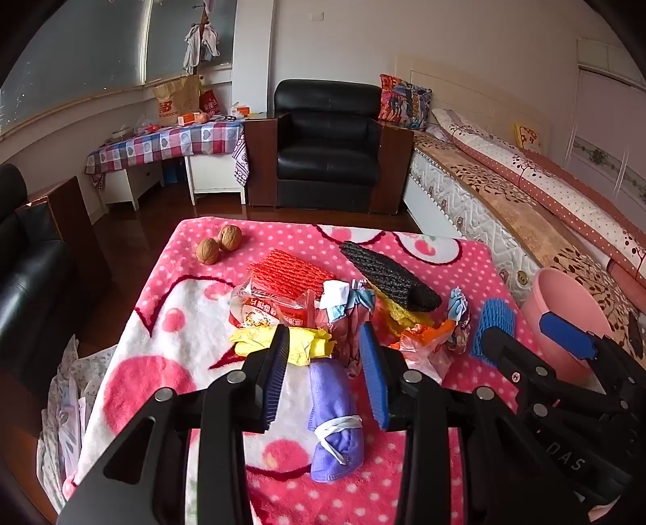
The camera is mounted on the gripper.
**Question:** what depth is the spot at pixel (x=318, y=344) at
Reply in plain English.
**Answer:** Close to 0.171 m.

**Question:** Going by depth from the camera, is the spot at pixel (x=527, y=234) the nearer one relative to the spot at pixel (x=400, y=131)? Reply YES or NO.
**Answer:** YES

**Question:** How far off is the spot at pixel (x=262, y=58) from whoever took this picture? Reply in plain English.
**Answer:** 1.322 m or so.

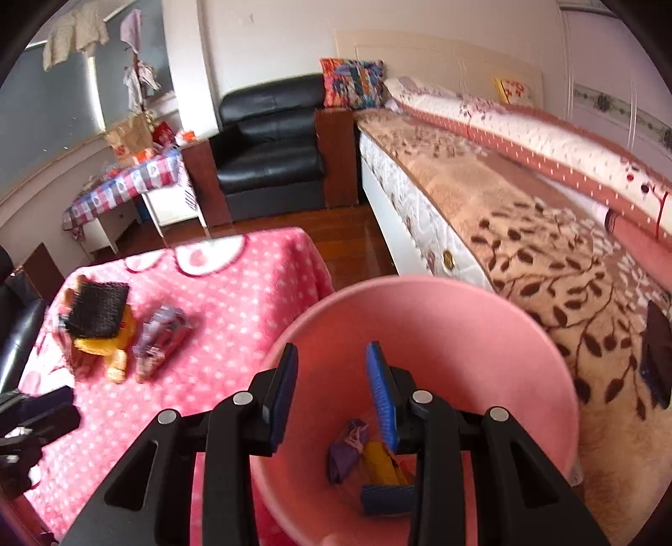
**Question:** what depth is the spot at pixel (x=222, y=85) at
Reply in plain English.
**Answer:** Close to 1.371 m.

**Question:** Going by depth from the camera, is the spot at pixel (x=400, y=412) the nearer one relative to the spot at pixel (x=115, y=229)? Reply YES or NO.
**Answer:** YES

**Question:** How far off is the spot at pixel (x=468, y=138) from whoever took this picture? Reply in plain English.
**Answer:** 0.629 m or so.

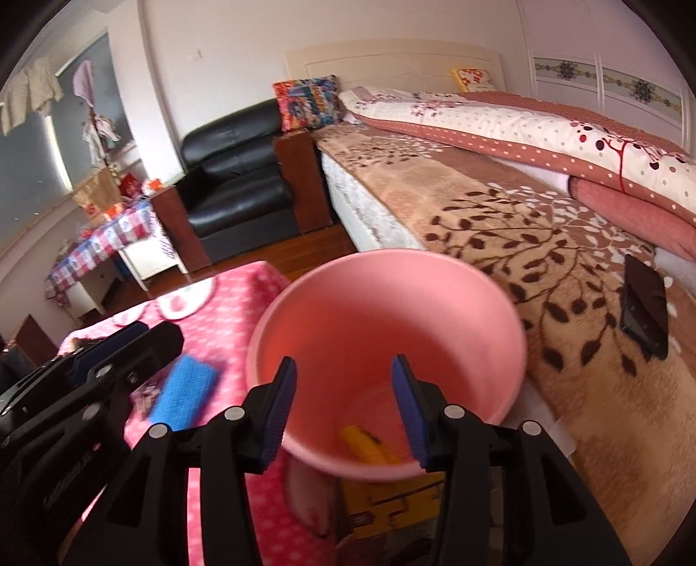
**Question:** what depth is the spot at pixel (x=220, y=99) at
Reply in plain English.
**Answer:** Close to 1.361 m.

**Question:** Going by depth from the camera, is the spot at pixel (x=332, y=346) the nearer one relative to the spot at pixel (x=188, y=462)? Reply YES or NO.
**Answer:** NO

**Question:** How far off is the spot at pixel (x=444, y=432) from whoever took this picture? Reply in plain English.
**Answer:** 0.072 m or so.

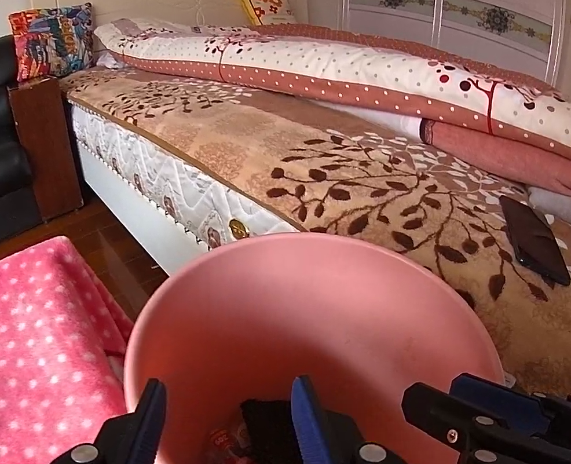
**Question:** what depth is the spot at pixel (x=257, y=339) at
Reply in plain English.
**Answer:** Close to 0.303 m.

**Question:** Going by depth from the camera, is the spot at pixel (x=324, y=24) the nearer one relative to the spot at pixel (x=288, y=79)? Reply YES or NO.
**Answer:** NO

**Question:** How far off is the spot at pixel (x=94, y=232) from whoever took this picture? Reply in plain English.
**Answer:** 1.147 m or so.

